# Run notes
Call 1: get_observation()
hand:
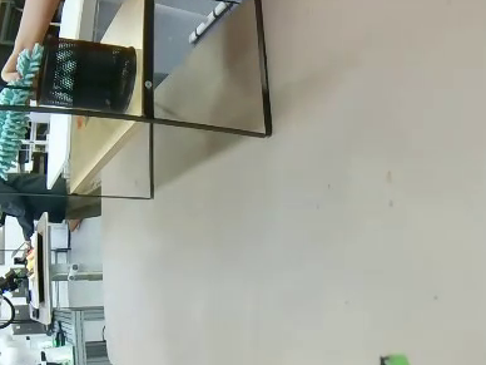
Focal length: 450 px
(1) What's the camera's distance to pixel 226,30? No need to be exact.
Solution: It's 26 in away.
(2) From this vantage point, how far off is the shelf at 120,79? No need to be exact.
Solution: Its depth is about 20 in.
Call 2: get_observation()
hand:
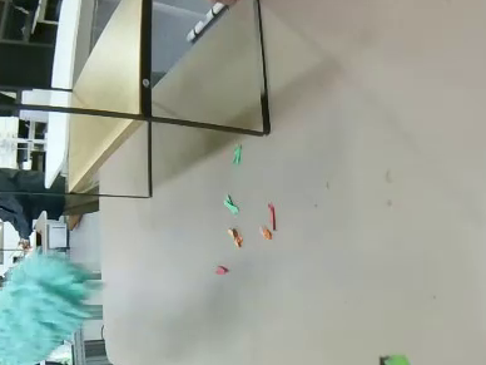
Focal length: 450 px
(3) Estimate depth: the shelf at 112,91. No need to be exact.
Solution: Roughly 22 in.
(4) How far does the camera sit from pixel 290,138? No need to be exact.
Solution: About 20 in.
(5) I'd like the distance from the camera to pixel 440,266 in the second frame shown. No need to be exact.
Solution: Its depth is about 13 in.
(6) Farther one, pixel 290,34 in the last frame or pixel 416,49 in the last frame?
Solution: Pixel 290,34 in the last frame is the more distant one.
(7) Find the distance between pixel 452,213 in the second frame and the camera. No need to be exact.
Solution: Close to 13 in.
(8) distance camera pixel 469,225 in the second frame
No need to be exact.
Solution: It's roughly 12 in from the lens.
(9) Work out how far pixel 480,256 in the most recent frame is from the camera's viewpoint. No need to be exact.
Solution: Around 12 in.
